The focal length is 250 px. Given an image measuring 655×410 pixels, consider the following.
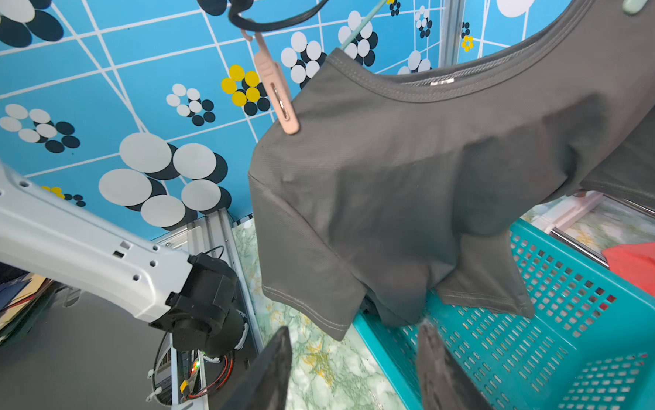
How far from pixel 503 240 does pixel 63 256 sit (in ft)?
1.57

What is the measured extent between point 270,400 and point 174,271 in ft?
0.92

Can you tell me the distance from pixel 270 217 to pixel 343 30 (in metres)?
0.51

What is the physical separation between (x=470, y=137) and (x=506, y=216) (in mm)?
130

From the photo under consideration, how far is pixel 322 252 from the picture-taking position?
0.783 feet

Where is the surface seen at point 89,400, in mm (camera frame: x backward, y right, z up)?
(-383, -330, -253)

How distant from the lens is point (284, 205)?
0.22 meters

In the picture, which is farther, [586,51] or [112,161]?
[112,161]

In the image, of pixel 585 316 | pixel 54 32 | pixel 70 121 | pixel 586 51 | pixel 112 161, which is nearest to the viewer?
pixel 586 51

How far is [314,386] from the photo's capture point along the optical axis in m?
0.34

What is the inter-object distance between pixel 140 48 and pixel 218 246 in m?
0.36

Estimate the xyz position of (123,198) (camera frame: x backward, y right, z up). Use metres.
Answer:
(-0.548, -0.418, 0.014)

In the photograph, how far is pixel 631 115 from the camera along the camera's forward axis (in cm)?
18.7

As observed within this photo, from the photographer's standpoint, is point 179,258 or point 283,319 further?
point 283,319

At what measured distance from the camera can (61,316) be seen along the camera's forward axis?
49.3 cm

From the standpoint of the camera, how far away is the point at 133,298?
0.28m

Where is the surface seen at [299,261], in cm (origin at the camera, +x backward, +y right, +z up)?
(-24.9, -2.5, -5.2)

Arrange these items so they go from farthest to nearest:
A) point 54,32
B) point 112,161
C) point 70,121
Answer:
point 112,161
point 70,121
point 54,32

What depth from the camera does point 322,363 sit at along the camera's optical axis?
0.36m

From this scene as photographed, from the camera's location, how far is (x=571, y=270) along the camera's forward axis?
280 mm

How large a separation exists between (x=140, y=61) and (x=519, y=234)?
2.139 feet

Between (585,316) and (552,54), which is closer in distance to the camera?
(552,54)

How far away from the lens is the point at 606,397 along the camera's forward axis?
217mm
